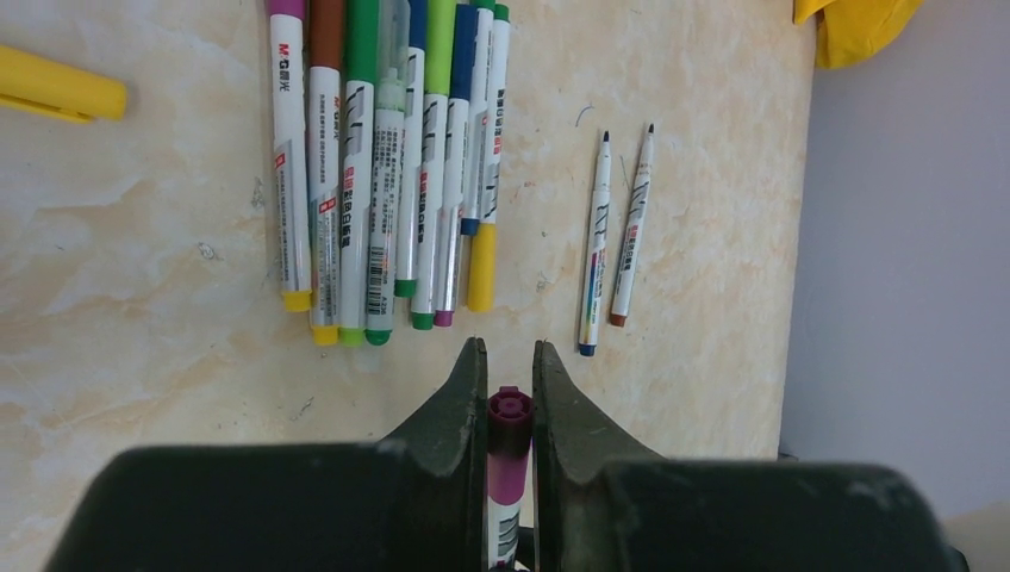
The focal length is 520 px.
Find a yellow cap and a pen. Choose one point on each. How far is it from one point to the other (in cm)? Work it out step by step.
Yellow cap: at (47, 88), depth ≈ 13.0 cm
Pen: at (643, 178), depth ≈ 33.7 cm
Difference across the image ≈ 20.6 cm
Depth difference = 33.7 - 13.0 = 20.7 cm
Straight-line distance = √(difference across the image² + depth difference²) = √(20.6² + 20.7²) = 29.2 cm
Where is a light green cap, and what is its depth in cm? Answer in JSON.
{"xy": [432, 86], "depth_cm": 21.3}
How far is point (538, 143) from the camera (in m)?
0.274
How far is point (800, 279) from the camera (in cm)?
66.2
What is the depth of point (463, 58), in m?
0.221
